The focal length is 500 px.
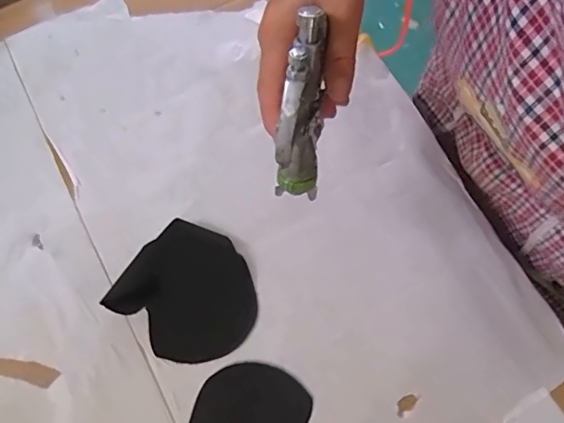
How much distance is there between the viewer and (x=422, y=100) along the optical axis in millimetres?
595

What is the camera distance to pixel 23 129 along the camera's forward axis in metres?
0.50

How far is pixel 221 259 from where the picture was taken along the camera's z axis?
47.2 cm

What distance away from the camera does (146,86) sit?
537 millimetres

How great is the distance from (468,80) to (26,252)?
415mm

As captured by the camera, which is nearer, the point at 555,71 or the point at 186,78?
the point at 555,71

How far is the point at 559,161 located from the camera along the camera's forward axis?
0.25 m

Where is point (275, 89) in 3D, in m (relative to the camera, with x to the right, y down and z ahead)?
(-0.004, -0.082, 0.332)

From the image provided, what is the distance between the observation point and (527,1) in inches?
9.22

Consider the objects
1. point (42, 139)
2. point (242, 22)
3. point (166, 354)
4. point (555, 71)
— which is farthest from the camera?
point (242, 22)

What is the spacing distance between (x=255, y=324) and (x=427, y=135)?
27.5 cm

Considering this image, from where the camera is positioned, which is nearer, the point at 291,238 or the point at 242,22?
the point at 291,238

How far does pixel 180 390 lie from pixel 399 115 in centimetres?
36.3

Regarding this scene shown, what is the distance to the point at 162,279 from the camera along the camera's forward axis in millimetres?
460

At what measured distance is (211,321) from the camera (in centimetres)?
46.1

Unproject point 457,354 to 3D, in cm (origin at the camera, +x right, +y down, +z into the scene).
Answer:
(16.2, 13.3, 46.8)

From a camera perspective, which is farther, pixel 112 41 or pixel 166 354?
pixel 112 41

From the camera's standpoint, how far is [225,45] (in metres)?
0.56

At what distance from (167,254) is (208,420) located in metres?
0.15

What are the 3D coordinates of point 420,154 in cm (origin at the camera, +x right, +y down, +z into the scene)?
(14.6, -6.0, 53.2)

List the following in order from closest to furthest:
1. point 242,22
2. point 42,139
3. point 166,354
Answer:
point 166,354, point 42,139, point 242,22

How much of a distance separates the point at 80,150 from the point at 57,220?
7.7cm

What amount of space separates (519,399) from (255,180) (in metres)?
0.32
